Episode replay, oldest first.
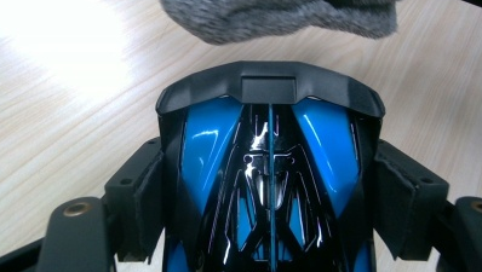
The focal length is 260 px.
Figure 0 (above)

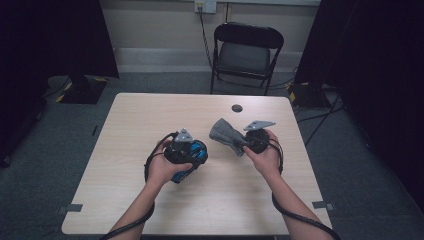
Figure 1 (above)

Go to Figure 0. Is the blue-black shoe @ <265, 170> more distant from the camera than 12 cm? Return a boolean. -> False
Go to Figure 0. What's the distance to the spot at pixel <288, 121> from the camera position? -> 7.5 cm
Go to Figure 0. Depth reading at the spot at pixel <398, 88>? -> 24.8 cm
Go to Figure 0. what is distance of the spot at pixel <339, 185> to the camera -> 7.4 cm
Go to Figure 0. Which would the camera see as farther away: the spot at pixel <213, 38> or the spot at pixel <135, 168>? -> The spot at pixel <213, 38>
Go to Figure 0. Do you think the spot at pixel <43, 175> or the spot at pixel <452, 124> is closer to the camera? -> The spot at pixel <43, 175>
